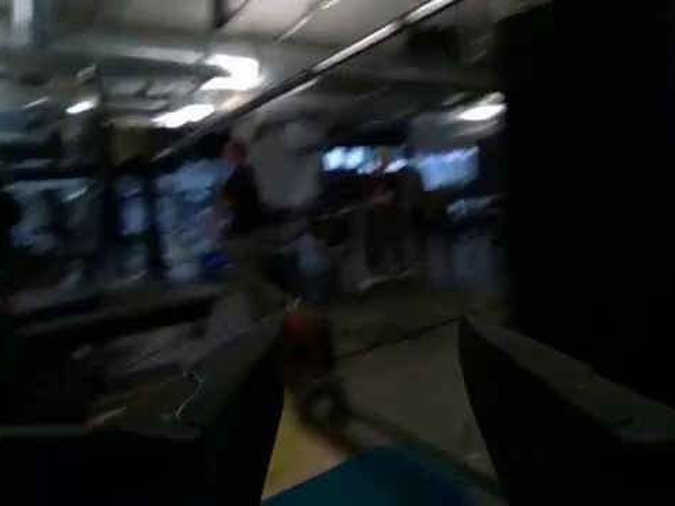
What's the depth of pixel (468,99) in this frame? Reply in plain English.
Pixel (468,99) lies at roughly 4.85 m from the camera.
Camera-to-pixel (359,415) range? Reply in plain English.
The range from the camera to pixel (359,415) is 2.42 m.
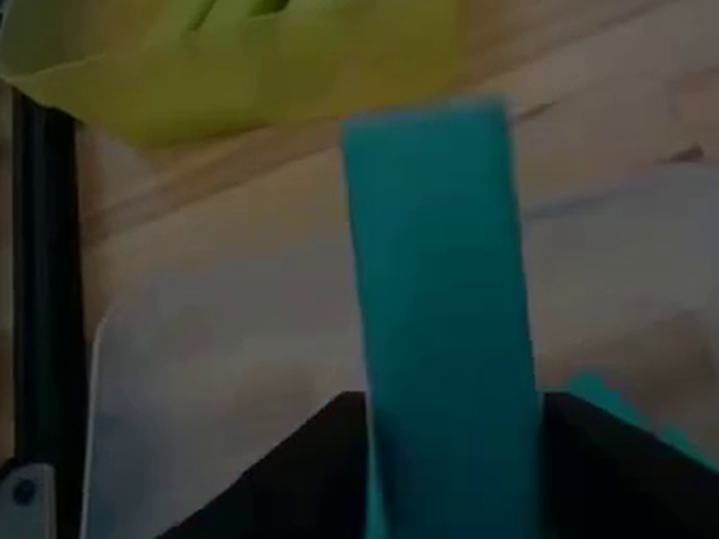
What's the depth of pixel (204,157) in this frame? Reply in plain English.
Pixel (204,157) lies at roughly 0.31 m from the camera.
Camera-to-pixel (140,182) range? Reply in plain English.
The range from the camera to pixel (140,182) is 0.32 m.
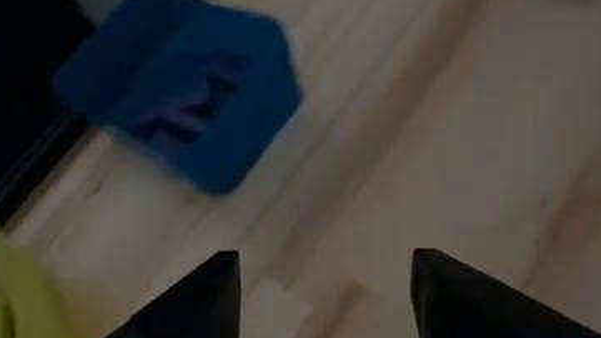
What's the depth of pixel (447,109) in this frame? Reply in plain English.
Pixel (447,109) lies at roughly 0.37 m from the camera.
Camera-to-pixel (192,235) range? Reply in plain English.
The range from the camera to pixel (192,235) is 0.39 m.
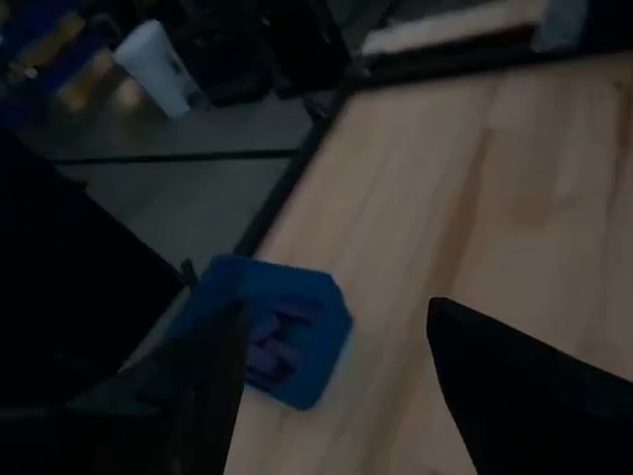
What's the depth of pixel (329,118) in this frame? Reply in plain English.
Pixel (329,118) lies at roughly 0.70 m from the camera.
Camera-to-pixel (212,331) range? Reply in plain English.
The range from the camera to pixel (212,331) is 0.08 m.
